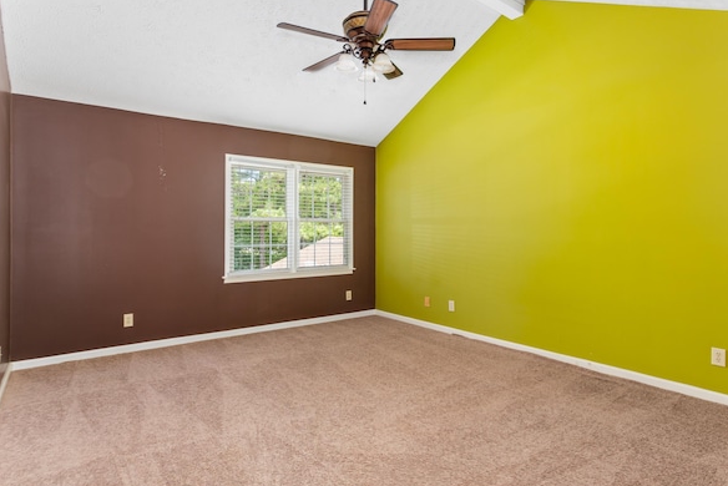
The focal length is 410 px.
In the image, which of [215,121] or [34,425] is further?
[215,121]

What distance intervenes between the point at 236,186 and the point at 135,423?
9.28 feet

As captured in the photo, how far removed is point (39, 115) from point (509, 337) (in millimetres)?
4766

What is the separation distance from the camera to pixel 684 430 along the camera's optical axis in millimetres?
2275

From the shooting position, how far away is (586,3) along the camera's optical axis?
132 inches

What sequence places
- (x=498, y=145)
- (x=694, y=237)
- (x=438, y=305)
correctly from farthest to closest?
(x=438, y=305), (x=498, y=145), (x=694, y=237)

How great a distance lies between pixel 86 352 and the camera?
3.85 metres

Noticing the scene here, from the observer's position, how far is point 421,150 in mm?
5028

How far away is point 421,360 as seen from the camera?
3.67 m

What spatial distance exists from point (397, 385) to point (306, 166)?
3.12m

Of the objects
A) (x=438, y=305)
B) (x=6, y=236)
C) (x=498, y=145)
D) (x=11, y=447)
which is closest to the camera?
(x=11, y=447)

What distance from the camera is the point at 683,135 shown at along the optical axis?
9.19ft

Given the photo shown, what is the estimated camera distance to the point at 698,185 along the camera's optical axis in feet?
8.95

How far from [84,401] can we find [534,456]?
2899 millimetres

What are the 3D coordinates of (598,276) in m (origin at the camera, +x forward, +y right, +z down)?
(3.30, 1.94, 0.27)

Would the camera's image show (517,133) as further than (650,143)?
Yes

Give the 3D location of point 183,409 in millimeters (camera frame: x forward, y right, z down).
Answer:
(2689, -1178, 1092)

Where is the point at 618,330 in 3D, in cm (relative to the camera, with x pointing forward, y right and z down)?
(318, 204, 70)

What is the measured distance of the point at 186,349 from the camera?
412cm

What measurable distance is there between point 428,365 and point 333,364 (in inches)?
32.8

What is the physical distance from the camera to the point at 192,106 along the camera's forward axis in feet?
13.8

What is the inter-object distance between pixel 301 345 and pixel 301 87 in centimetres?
265

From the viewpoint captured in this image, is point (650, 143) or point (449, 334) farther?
point (449, 334)
